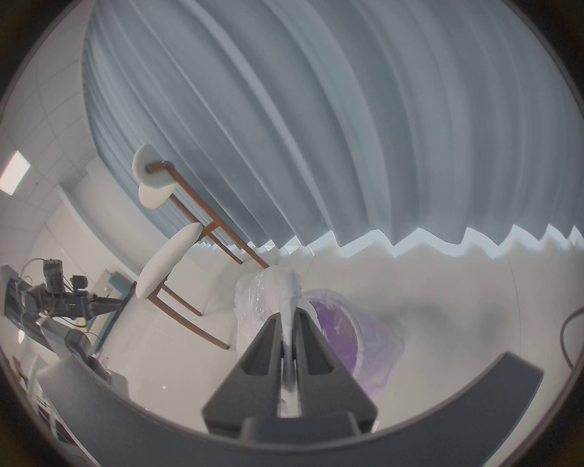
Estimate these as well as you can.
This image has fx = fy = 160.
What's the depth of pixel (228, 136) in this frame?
Around 47.0 centimeters.

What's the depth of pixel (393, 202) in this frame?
Around 41.3 centimeters.

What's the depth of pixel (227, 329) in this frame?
Around 66.9 centimeters.

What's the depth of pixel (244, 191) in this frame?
Around 69.7 centimeters.

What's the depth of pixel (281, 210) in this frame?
Around 65.9 centimeters.

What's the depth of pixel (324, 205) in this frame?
Around 53.2 centimeters.

